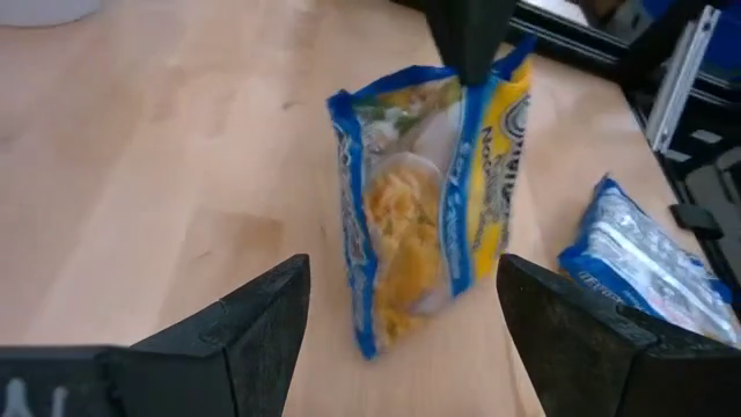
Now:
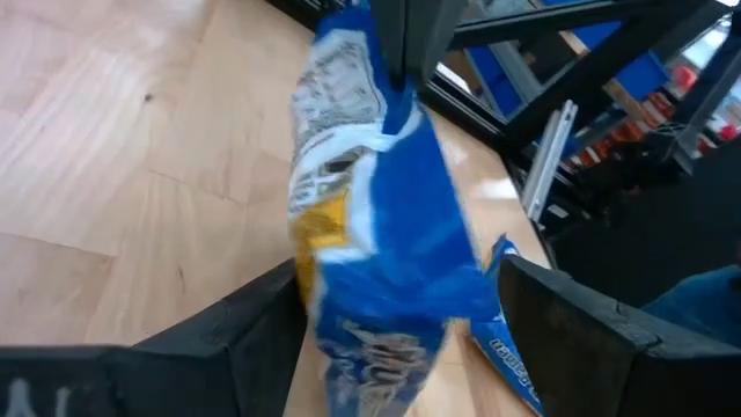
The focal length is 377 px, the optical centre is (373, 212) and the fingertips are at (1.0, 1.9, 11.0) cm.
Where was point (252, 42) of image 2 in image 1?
[356, 34]
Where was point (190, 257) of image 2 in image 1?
[327, 218]
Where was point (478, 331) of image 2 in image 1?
[567, 265]
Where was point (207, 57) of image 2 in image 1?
[321, 60]
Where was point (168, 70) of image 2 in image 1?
[295, 79]
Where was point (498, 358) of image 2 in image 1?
[588, 287]
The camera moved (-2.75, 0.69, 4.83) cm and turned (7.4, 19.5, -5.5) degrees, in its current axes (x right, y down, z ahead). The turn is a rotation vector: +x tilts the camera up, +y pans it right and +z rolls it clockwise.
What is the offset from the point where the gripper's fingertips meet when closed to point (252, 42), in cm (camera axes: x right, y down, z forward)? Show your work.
In image 1: (356, 34)
Lens distortion: small
Without the rotation = (356, 34) rotated by (-7.4, -19.5, 5.5) degrees = (241, 74)
Shift in y = 74 - 42 = 32 px
Pixels from centre = 74 - 212 = -138 px
Depth = (focal length * move down - pixels from centre * move ahead) / shift = (377 * 0.69 - (-138) * 4.83) / 32 = (260.13 - (-666.54)) / 32 = 926.67 / 32 = 29.0 cm
Right of the camera: about -9.4 cm
Down from the camera: about -13.2 cm
From the fingertips = (right, down, depth) - fingertips = (-9.4, -13.2, 29.0) - (1.0, 1.9, 11.0) = (-10.4, -15.1, 18.0) cm
Would the fingertips close on that exact spot? no
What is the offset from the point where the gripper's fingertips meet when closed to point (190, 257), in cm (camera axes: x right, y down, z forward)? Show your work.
In image 1: (327, 218)
Lens distortion: small
Without the rotation = (327, 218) rotated by (-7.4, -19.5, 5.5) degrees = (181, 259)
Shift in x = 181 - 190 = -9 px, too small to triangulate
Depth by eye: about 15.8 cm
Right of the camera = (x - centre x) * depth / focal length = (190 - 373) * 15.8 / 377 = -7.7 cm
Down from the camera = (y - centre y) * depth / focal length = (257 - 212) * 15.8 / 377 = 1.9 cm
From the fingertips = (right, down, depth) - fingertips = (-7.7, 1.9, 15.8) - (1.0, 1.9, 11.0) = (-8.7, 0.0, 4.8) cm
Would the fingertips close on that exact spot? no
